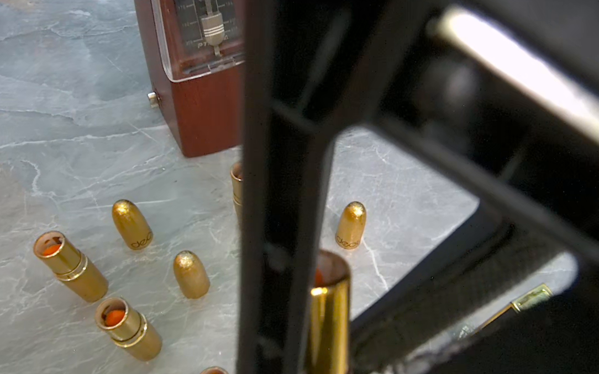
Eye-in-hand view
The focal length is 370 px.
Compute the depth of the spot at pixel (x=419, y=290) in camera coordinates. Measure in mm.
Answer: Around 80 millimetres.
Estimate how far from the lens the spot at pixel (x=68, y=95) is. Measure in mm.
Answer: About 358 millimetres from the camera.
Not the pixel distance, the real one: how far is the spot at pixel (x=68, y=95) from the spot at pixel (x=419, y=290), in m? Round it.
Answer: Roughly 0.38 metres.
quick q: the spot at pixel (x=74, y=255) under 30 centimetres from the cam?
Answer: Yes.
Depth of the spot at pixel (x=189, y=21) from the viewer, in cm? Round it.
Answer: Roughly 27 centimetres from the viewpoint.
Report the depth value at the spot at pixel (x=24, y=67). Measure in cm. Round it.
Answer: Close to 38 centimetres.
